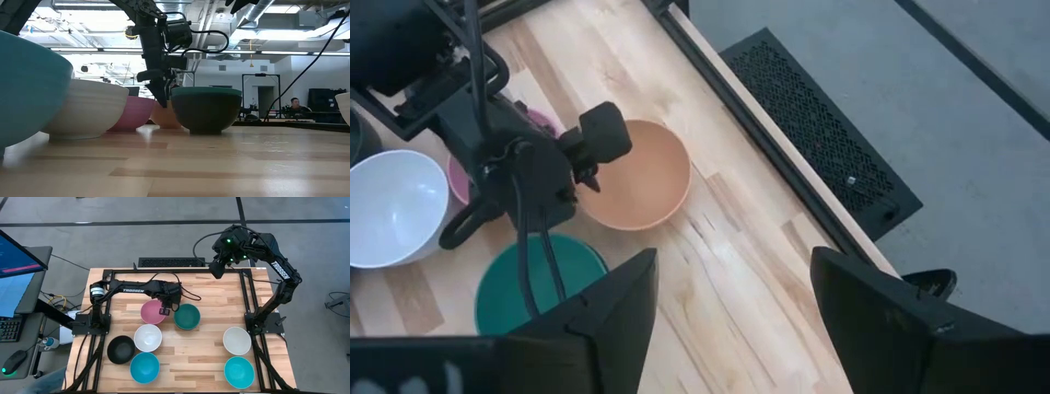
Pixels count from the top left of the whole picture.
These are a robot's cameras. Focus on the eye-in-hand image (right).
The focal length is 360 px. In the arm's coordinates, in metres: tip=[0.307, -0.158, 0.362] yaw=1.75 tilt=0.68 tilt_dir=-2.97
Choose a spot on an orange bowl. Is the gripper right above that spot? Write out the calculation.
Orange bowl: at (633, 174)
Where the gripper would land: (706, 303)
Offset right in the picture ≈ -0.106 m
Offset up in the picture ≈ 0.179 m
Picture right, in the arm's axes = (cos(yaw), sin(yaw)) = (cos(1.75), sin(1.75)) = (-0.178, 0.984)
Picture up, in the arm's axes = (-sin(yaw), cos(yaw)) = (-0.984, -0.178)
Move = offset right × picture right + offset up × picture up = -0.106 × (-0.178, 0.984) + 0.179 × (-0.984, -0.178) = (-0.157, -0.136) m
Goal = tip + move = (0.307, -0.158) + (-0.157, -0.136) = (0.150, -0.294) m
Distance to move = √((-0.157)² + (-0.136)²) = 0.208 m
Lined up (within 0.02 m)? 0.208 ≥ 0.02, so no
